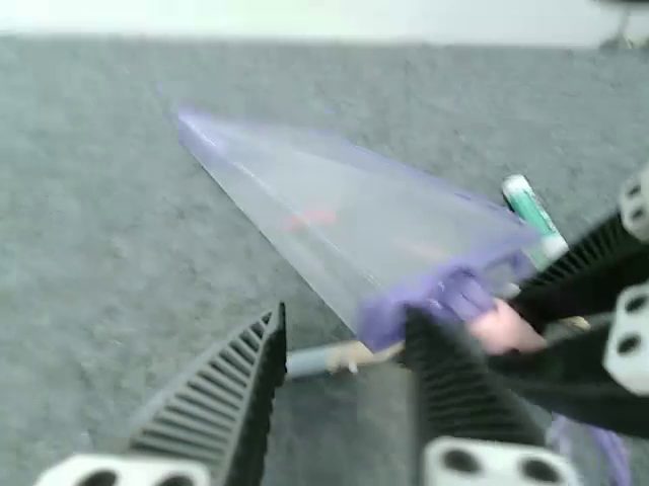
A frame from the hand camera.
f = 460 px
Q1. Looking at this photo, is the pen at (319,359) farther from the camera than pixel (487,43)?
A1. nope

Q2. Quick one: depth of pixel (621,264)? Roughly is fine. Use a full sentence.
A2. Looking through the camera, pixel (621,264) is about 14 cm away.

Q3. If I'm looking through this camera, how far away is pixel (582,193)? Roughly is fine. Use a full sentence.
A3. In camera coordinates, pixel (582,193) has a depth of 41 cm.

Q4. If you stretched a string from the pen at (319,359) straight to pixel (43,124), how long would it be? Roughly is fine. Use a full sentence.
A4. The segment joining the pen at (319,359) and pixel (43,124) has a length of 26 cm.

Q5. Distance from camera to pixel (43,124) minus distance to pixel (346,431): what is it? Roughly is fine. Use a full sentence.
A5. The extra depth of pixel (43,124) over pixel (346,431) is 9 cm.

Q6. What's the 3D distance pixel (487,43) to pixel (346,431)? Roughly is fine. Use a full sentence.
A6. Pixel (346,431) lies at a distance from pixel (487,43) of about 50 cm.

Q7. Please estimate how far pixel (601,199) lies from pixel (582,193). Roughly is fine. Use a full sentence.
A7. Between pixel (601,199) and pixel (582,193), the distance is 2 cm.

